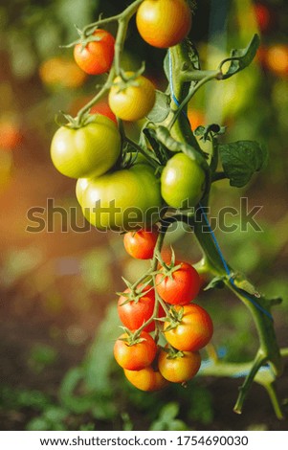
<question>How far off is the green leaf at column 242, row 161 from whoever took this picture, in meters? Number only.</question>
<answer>0.757</answer>
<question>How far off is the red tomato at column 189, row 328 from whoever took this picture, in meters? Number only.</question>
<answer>0.731</answer>
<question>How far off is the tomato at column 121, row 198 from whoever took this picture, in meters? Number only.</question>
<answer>0.675</answer>
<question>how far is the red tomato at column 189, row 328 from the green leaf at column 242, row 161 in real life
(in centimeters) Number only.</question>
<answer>15.4</answer>
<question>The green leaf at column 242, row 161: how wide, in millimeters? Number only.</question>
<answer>40</answer>
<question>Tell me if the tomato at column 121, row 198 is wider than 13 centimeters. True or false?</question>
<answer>false</answer>
